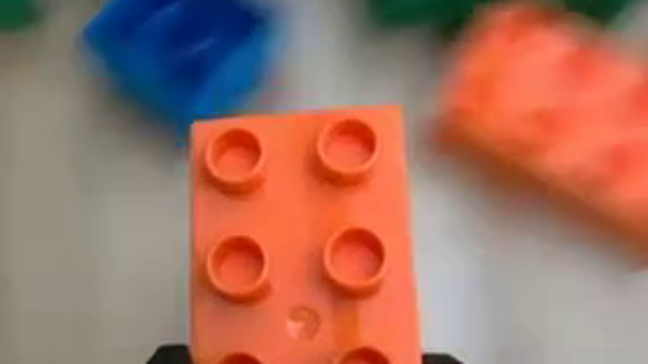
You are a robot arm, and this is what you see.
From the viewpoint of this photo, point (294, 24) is 19cm away.
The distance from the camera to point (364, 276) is 10cm.
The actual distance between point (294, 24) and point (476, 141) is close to 5cm.
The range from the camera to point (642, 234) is 17cm.
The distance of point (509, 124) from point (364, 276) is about 8cm.
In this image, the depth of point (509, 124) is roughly 17cm.
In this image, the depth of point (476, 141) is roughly 17cm.
